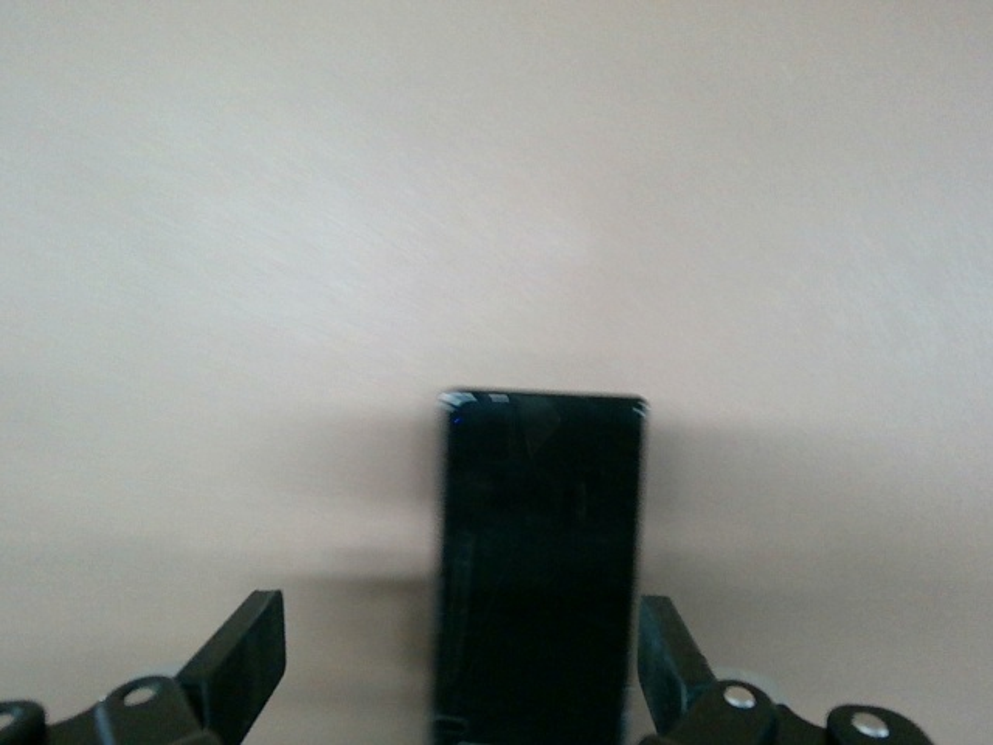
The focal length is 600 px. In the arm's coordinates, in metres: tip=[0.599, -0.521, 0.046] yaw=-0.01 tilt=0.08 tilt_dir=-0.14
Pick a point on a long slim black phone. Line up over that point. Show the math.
Long slim black phone: at (539, 568)
Spot straight below the gripper: (463, 596)
Gap right in the image ~ 0.021 m
Gap up in the image ~ 0.007 m
Image right, in the arm's axes = (cos(yaw), sin(yaw)) = (cos(-0.01), sin(-0.01)) = (1.000, -0.010)
Image up, in the arm's axes = (-sin(yaw), cos(yaw)) = (0.010, 1.000)
Move = gap right * image right + gap up * image up = 0.021 * (1.000, -0.010) + 0.007 * (0.010, 1.000) = (0.021, 0.007) m
Goal = tip + move = (0.599, -0.521) + (0.021, 0.007) = (0.620, -0.514) m
Length of the move = sqrt(0.021**2 + 0.007**2) = 0.022 m
Lined up already (within 0.02 m)? 0.022 >= 0.02, so no
